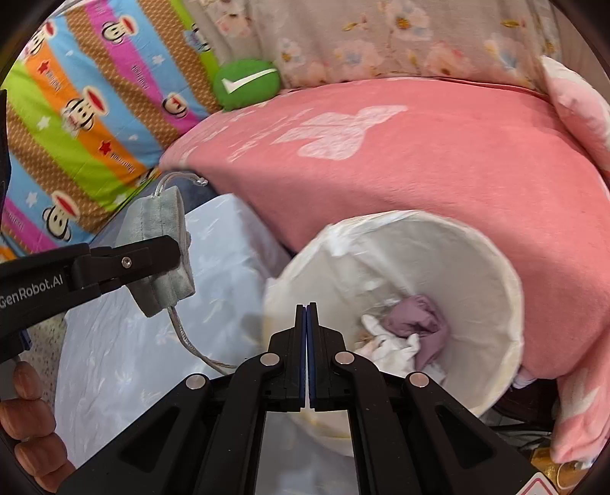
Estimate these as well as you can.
The range from the camera to the surface at 389,249 is 29.0 cm.
The surface at 212,272 sits 32.0 cm from the camera.
Straight-line distance, the surface at 279,211 to the surface at 144,189: 84.4 cm.
Between the surface at 144,189 and the surface at 279,211, the nearer to the camera turns out to be the surface at 279,211.
The camera sees the surface at 331,175 at a depth of 32.1 cm.
